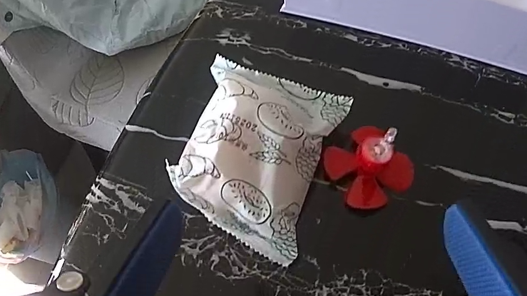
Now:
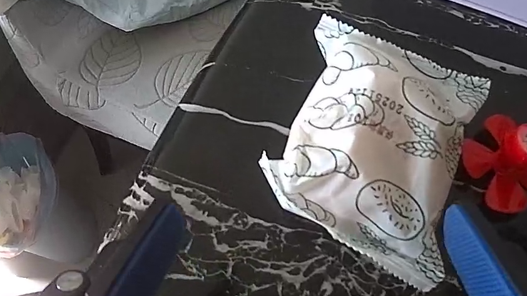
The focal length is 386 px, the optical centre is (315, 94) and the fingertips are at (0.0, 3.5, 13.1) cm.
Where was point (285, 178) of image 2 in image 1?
[177, 178]
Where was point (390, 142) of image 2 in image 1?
[245, 152]
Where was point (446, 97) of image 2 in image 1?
[311, 114]
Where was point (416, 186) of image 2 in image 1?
[264, 184]
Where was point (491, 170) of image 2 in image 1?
[352, 172]
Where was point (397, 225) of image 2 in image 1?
[249, 212]
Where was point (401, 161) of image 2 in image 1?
[253, 165]
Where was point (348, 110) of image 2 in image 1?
[217, 129]
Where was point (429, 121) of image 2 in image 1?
[275, 136]
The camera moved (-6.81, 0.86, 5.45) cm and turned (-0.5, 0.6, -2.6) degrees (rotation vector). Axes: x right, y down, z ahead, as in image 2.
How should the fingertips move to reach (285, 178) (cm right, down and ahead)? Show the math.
Same point in image 1: (177, 178)
Lens distortion: too large to triangulate
Estimated depth ≈ 14.3 cm
Right of the camera = (x - centre x) * depth / focal length = (285 - 315) * 14.3 / 386 = -1.1 cm
Down from the camera = (y - centre y) * depth / focal length = (178 - 94) * 14.3 / 386 = 3.1 cm
Offset = (right, down, depth) - fingertips = (-1.1, 3.1, 14.3) - (0.0, 3.5, 13.1) = (-1.1, -0.4, 1.2) cm
Between the fingers? maybe
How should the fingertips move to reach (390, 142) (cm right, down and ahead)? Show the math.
Same point in image 1: (245, 152)
Lens distortion: small
With the camera's turn undone = (245, 152) rotated by (0.5, -0.6, 2.6) degrees = (238, 145)
Shift in x = 238 - 390 = -152 px
Pixels from centre = 238 - 315 = -77 px
Depth = (focal length * move right - pixels from centre * move ahead) / shift = (386 * (-6.81) - (-77) * 5.45) / (-152) = (-2628.66 - (-419.65)) / (-152) = -2209.01 / (-152) = 14.5 cm
Right of the camera = (x - centre x) * depth / focal length = (390 - 315) * 14.5 / 386 = 2.8 cm
Down from the camera = (y - centre y) * depth / focal length = (142 - 94) * 14.5 / 386 = 1.8 cm
Offset = (right, down, depth) - fingertips = (2.8, 1.8, 14.5) - (0.0, 3.5, 13.1) = (2.8, -1.7, 1.4) cm
Between the fingers? no
